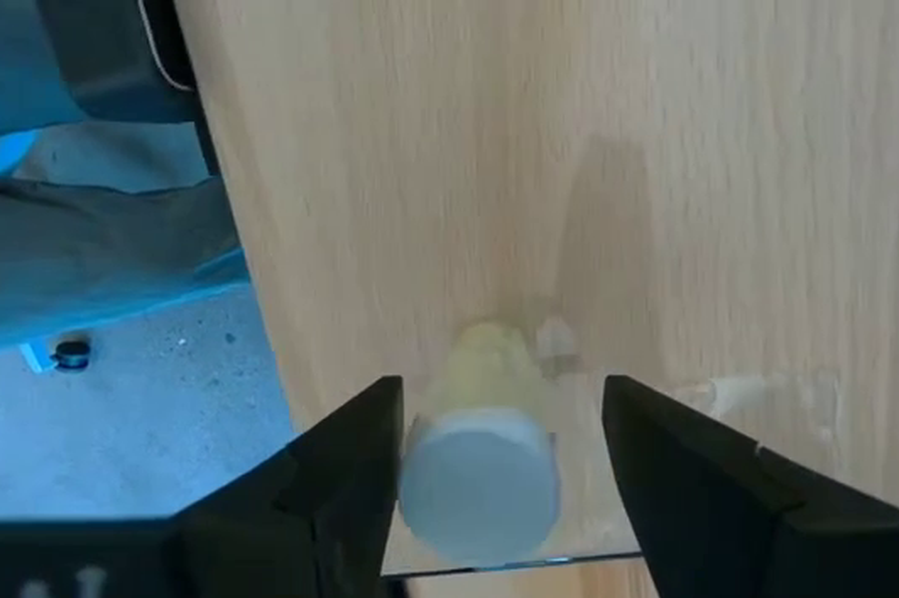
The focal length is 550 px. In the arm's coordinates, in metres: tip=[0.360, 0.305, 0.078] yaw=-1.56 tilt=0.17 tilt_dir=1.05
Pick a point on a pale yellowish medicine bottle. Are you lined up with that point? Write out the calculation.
Pale yellowish medicine bottle: pixel (479, 465)
Going straight down, the gripper lands at: (517, 395)
Gap right in the image ≈ -0.004 m
Gap up in the image ≈ 0.002 m
Image right, in the arm's axes = (cos(yaw), sin(yaw)) = (cos(-1.56), sin(-1.56)) = (0.011, -1.000)
Image up, in the arm's axes = (-sin(yaw), cos(yaw)) = (1.000, 0.011)
Move = gap right * image right + gap up * image up = -0.004 * (0.011, -1.000) + 0.002 * (1.000, 0.011) = (0.002, 0.004) m
Goal = tip + move = (0.360, 0.305) + (0.002, 0.004) = (0.362, 0.309) m
Length of the move = sqrt(0.002^2 + 0.004^2) = 0.004 m
Lined up (within 0.02 m)? 0.004 < 0.02, so yes
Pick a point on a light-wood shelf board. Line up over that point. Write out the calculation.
Light-wood shelf board: pixel (685, 203)
Going straight down, the gripper lands at: (517, 395)
Gap right in the image ≈ 0.037 m
Gap up in the image ≈ 0.036 m
Image right, in the arm's axes = (cos(yaw), sin(yaw)) = (cos(-1.56), sin(-1.56)) = (0.011, -1.000)
Image up, in the arm's axes = (-sin(yaw), cos(yaw)) = (1.000, 0.011)
Move = gap right * image right + gap up * image up = 0.037 * (0.011, -1.000) + 0.036 * (1.000, 0.011) = (0.036, -0.037) m
Goal = tip + move = (0.360, 0.305) + (0.036, -0.037) = (0.396, 0.268) m
Length of the move = sqrt(0.036^2 + (-0.037)^2) = 0.052 m
Lined up to begin with (within 0.02 m)? 0.052 >= 0.02, so no
